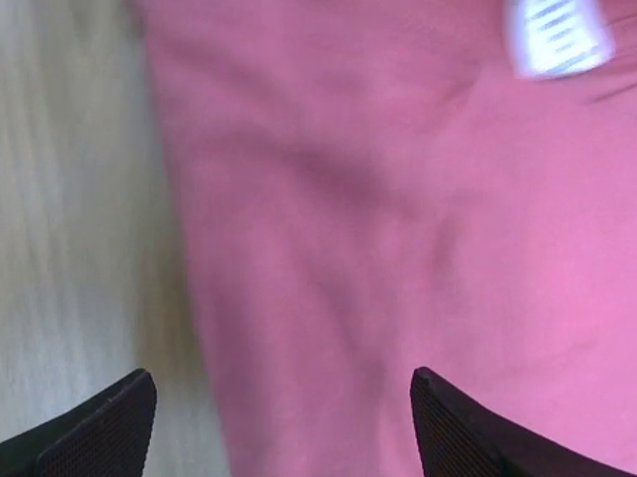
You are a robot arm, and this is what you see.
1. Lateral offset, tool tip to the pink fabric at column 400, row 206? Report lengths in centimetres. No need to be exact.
right: 4 centimetres
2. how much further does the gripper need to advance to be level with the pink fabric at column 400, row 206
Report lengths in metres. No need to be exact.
0.06 metres
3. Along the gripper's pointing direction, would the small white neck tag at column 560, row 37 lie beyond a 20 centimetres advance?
no
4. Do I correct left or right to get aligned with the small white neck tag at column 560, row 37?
right
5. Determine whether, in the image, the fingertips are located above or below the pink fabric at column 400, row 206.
below
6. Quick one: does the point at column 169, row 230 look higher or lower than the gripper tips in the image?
higher
